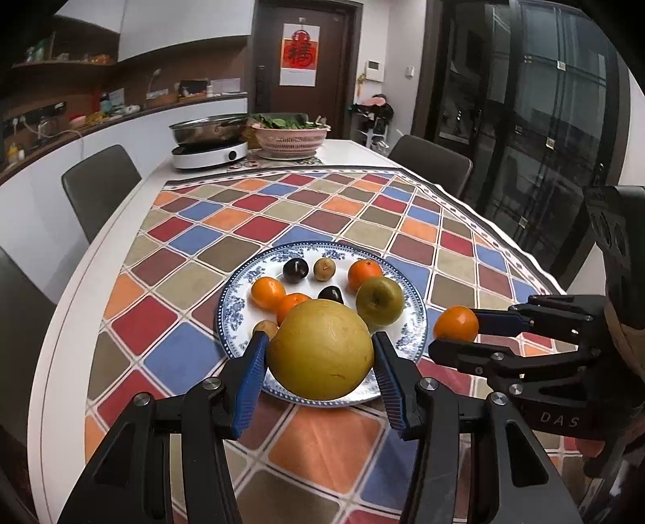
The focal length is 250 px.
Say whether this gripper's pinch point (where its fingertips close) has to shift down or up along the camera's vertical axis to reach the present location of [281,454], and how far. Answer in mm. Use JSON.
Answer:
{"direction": "down", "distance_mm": 99}

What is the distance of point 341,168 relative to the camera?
0.669m

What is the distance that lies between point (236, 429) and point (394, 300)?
18.7 cm

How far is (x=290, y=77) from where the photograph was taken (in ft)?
5.627

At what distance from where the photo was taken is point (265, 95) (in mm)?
1769

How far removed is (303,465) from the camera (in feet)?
0.465

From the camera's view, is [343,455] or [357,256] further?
[357,256]

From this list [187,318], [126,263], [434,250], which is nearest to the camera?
[187,318]

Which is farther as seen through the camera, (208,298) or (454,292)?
(454,292)

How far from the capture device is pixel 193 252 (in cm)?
32.3

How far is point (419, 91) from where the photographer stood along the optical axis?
1417 mm

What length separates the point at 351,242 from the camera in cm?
36.5

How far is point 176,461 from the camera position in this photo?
0.414 feet

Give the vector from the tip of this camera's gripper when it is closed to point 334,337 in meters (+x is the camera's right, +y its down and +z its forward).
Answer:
(0.006, -0.010, -0.035)

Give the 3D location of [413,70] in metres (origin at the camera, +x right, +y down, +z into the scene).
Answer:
(0.748, -1.617, 1.366)

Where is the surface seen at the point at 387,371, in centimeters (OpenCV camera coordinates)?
(2.6, 3.7, 8.8)

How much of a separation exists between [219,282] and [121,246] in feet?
0.761

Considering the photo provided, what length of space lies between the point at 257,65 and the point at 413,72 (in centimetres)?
131.5

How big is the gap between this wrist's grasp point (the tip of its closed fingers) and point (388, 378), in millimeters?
52

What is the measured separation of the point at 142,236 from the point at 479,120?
1817 millimetres

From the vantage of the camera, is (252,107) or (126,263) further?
(252,107)

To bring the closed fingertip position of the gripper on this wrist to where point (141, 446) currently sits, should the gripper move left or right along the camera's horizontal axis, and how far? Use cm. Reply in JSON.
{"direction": "left", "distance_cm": 4.9}

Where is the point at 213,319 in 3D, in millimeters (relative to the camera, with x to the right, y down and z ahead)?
(-111, 48, 240)

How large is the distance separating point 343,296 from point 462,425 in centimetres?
21.6

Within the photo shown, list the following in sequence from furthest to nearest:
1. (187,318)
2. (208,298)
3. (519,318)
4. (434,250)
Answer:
(434,250) > (208,298) > (187,318) > (519,318)

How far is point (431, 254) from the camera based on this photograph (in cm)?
36.3

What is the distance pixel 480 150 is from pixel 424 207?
1256 millimetres
